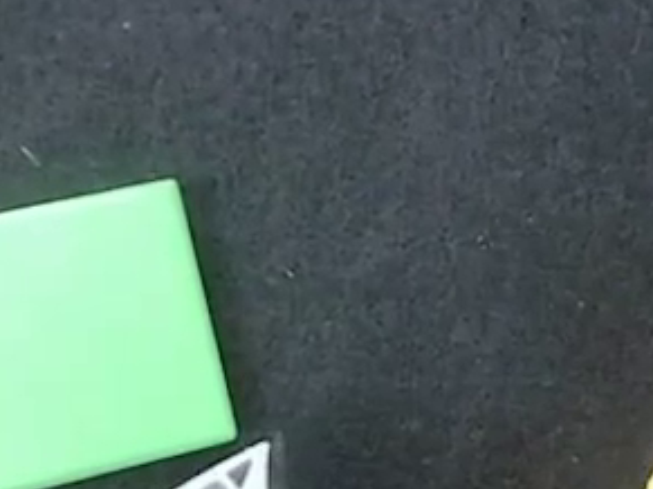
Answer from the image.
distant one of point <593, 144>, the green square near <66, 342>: point <593, 144>
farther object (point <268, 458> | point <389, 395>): point <389, 395>
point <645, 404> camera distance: 15 centimetres
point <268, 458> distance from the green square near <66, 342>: 3 centimetres
